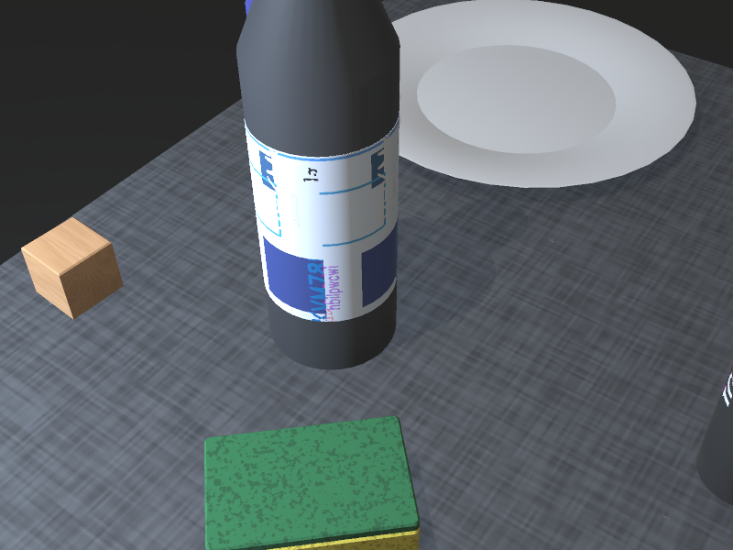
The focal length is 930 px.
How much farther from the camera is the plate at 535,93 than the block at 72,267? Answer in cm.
approx. 18.8 centimeters
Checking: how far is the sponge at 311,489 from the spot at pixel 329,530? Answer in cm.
approx. 2.3 centimeters
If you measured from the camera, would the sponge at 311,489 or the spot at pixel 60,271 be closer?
the sponge at 311,489
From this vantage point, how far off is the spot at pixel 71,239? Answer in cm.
approx. 55.7 centimeters
